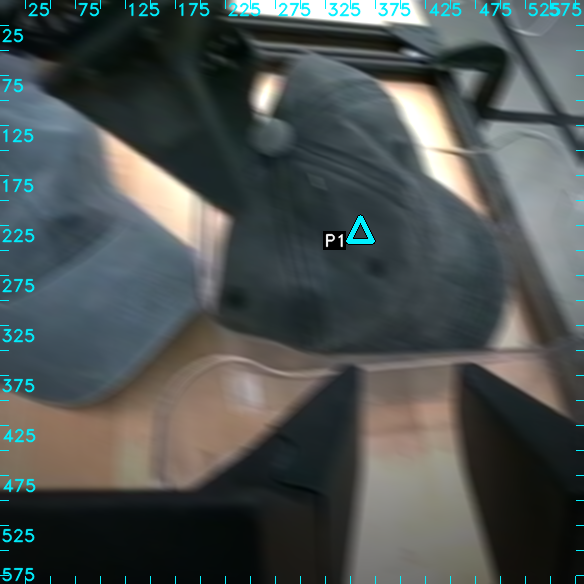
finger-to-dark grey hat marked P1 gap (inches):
5.4
